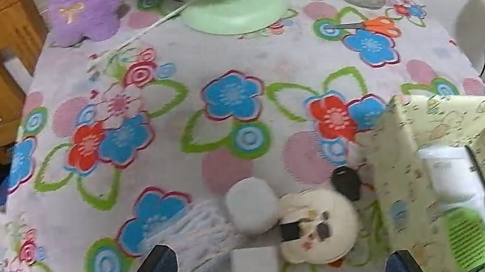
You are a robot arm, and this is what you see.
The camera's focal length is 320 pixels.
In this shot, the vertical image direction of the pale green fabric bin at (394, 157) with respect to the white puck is up.
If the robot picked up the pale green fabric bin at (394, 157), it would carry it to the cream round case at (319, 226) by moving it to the left in the frame.
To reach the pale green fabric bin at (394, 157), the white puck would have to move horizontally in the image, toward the right.
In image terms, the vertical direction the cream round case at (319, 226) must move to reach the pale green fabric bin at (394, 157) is up.
